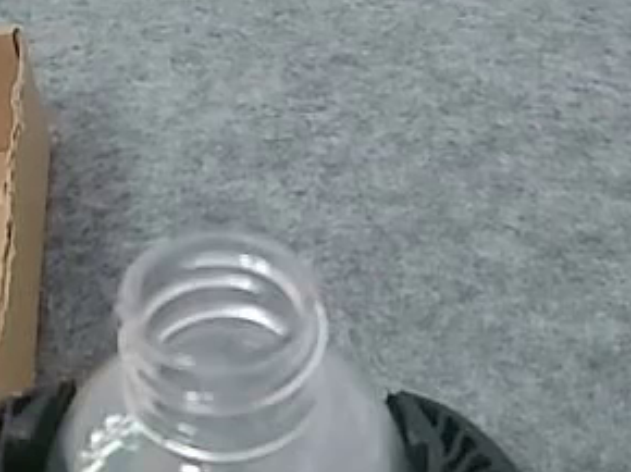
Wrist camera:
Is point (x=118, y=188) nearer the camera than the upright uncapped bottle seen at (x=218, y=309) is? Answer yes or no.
no

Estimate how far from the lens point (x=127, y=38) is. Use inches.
16.8 in

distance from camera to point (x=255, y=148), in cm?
37.2 cm

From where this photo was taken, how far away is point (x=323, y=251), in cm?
33.4 cm

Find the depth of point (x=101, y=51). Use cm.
42.0 cm

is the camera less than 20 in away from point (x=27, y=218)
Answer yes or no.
yes

